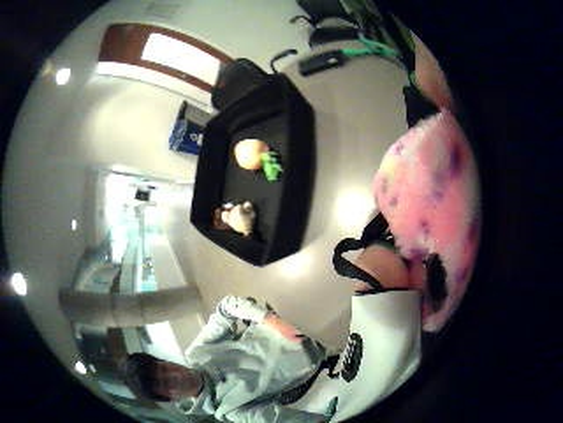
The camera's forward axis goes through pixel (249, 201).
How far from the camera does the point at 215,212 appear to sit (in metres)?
0.518
